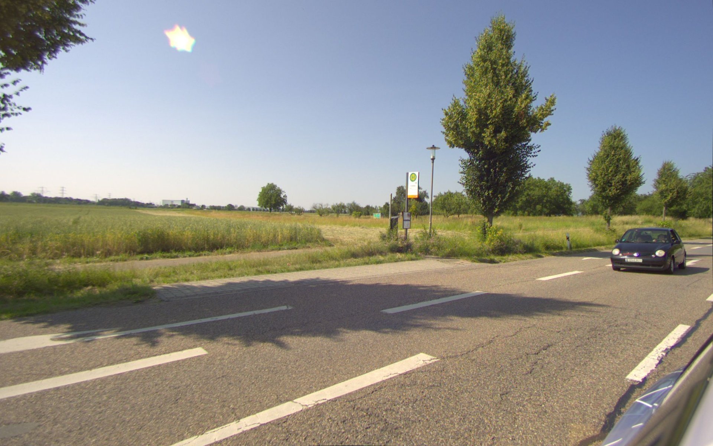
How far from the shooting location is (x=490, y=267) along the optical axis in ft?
41.3

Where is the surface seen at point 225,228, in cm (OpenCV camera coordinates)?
(-596, 41, 1740)

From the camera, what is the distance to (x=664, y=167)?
44.4 m

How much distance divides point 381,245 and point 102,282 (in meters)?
9.34

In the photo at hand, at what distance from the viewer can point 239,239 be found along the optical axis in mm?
16524

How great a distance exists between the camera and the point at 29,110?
7767mm

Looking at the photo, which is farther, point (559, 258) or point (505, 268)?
point (559, 258)

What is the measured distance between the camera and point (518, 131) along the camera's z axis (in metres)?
17.6

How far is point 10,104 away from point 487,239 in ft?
59.4

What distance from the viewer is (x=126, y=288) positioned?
7534 mm

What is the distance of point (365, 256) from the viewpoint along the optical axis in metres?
13.8

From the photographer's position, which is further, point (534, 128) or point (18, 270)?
point (534, 128)

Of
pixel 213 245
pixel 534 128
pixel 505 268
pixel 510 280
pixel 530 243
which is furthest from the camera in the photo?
pixel 530 243

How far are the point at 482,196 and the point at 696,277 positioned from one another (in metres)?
9.58

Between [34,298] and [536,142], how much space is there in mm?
19930

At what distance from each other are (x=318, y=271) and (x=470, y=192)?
11.7 m

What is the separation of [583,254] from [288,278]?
16.2 meters

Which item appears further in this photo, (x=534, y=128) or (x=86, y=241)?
(x=534, y=128)

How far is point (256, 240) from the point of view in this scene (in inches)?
654

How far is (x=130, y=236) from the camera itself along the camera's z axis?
1359 centimetres

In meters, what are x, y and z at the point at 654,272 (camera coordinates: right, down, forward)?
(9.46, 1.61, 11.51)

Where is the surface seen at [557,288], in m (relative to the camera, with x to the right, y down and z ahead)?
(4.73, 1.56, 8.48)

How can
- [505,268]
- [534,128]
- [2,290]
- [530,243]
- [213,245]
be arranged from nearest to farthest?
1. [2,290]
2. [505,268]
3. [213,245]
4. [534,128]
5. [530,243]
